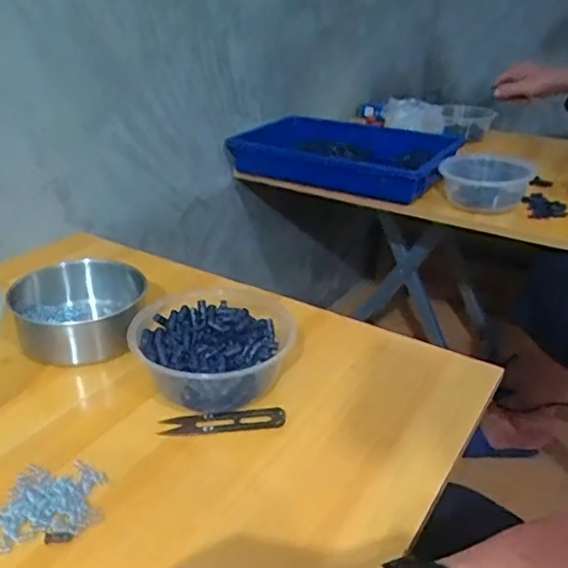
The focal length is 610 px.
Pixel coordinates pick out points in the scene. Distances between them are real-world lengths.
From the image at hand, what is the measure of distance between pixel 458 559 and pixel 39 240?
1.984 feet

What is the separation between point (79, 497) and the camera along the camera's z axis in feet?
1.352

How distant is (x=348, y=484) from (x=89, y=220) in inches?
20.09

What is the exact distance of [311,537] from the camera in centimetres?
39.7

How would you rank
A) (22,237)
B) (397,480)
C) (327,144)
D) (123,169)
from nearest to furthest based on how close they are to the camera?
(397,480) < (22,237) < (123,169) < (327,144)

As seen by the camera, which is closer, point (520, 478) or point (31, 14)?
point (31, 14)

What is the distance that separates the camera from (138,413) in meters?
0.494

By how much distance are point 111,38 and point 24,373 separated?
0.424 meters

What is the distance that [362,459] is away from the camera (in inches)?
18.19

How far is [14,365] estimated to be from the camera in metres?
0.544

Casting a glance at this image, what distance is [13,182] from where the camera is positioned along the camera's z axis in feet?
2.285

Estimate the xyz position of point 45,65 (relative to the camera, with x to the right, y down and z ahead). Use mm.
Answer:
(-269, -246, 682)

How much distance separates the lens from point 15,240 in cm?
71.1

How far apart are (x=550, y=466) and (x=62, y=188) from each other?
89.0cm

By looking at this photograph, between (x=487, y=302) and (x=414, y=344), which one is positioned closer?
(x=414, y=344)

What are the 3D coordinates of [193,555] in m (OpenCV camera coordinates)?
(-0.058, 0.174, 0.383)

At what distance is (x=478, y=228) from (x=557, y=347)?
21.8 centimetres

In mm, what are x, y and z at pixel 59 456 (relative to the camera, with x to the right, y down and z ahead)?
(-171, 131, 454)

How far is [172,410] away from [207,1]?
1.928ft

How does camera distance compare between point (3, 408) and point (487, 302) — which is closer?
point (3, 408)

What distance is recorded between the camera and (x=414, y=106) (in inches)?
38.45

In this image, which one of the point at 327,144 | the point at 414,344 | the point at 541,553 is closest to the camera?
the point at 541,553

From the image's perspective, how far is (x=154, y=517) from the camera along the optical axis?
402mm
